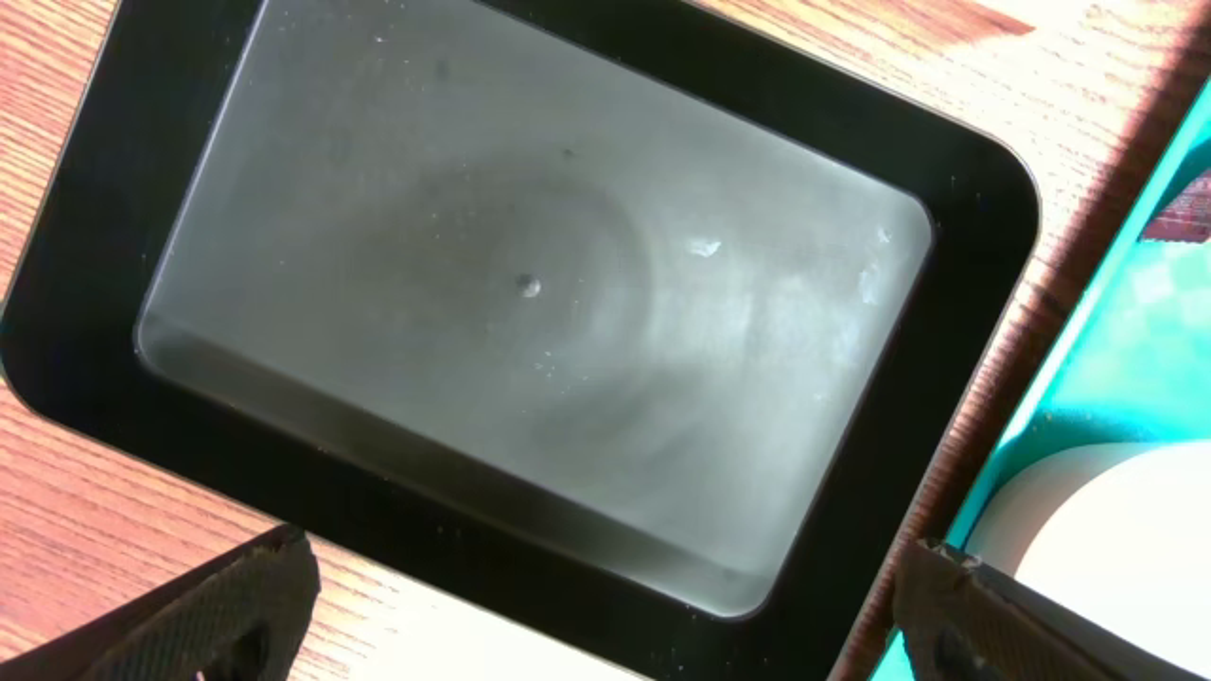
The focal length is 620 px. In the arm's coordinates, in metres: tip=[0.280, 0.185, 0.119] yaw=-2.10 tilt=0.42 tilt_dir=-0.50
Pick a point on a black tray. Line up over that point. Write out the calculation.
Black tray: at (82, 379)
Where the gripper would land: (609, 422)
Offset right in the image ≈ -0.174 m
Offset up in the image ≈ 0.016 m
Image right, in the arm's axes = (cos(yaw), sin(yaw)) = (cos(-2.10), sin(-2.10)) = (-0.505, -0.863)
Image up, in the arm's axes = (-sin(yaw), cos(yaw)) = (0.863, -0.505)
Move = offset right * image right + offset up * image up = -0.174 * (-0.505, -0.863) + 0.016 * (0.863, -0.505) = (0.102, 0.142) m
New position = tip + move = (0.280, 0.185) + (0.102, 0.142) = (0.382, 0.327) m
Distance to move = sqrt(0.102^2 + 0.142^2) = 0.175 m
Lined up already (within 0.02 m)? 0.175 >= 0.02, so no
